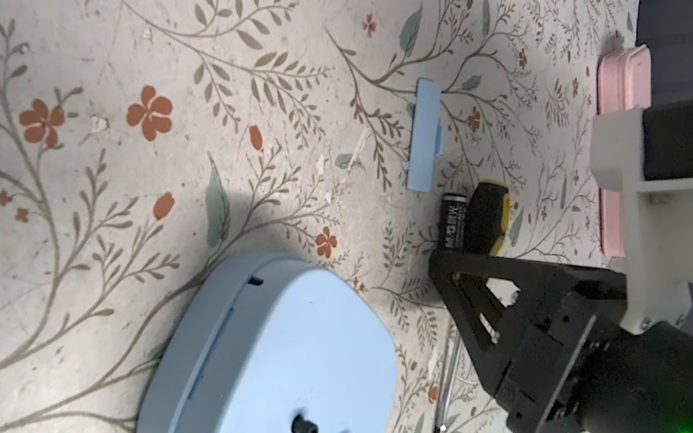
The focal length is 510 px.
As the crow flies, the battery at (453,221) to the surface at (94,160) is 22 centimeters.
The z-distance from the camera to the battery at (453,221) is 31 centimeters.
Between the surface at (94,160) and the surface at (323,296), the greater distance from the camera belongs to the surface at (323,296).
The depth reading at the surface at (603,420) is 24 centimeters.
